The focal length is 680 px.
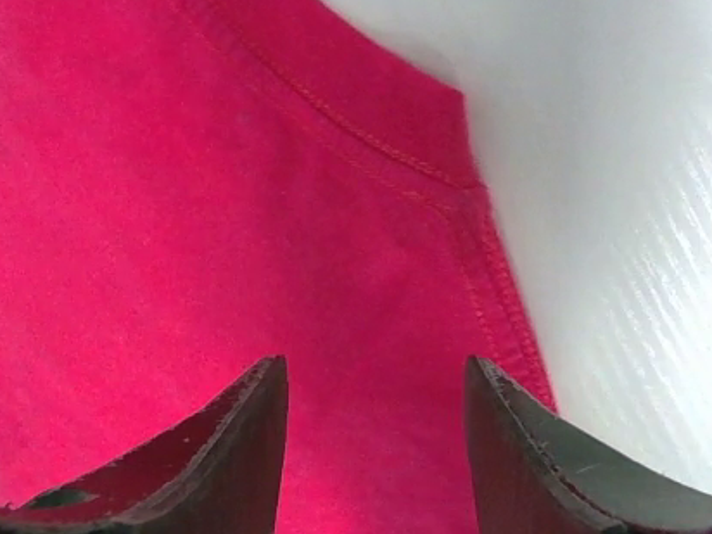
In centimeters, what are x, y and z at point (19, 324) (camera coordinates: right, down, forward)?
(-13.8, 2.3, 27.9)

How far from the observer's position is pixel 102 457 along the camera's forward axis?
293 millimetres

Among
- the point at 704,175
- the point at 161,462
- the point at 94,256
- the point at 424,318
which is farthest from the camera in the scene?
the point at 94,256

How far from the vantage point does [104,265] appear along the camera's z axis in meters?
0.246

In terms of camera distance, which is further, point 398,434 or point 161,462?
point 398,434

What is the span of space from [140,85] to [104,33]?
1.8 cm

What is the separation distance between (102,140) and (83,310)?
0.072m

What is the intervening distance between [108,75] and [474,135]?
11.6 centimetres

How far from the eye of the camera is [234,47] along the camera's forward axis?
18.8cm

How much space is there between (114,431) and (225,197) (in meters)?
0.131

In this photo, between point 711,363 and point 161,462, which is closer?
point 161,462

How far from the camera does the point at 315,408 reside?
0.224 metres

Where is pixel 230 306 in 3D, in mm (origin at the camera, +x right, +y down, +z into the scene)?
(-42, 13, 226)

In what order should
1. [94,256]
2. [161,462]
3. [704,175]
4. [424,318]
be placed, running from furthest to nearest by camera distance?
[94,256] → [424,318] → [704,175] → [161,462]

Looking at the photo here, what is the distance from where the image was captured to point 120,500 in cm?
7.3

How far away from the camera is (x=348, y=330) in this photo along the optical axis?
0.680 feet

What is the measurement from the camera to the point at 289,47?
179 millimetres

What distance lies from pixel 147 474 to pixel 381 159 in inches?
4.53

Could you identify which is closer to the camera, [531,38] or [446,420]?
[531,38]

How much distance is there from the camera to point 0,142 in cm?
24.4

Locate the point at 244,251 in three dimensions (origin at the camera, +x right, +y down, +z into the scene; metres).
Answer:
(-0.035, -0.005, 0.214)

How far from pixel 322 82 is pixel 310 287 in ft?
0.204

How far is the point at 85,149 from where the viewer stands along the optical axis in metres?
0.227
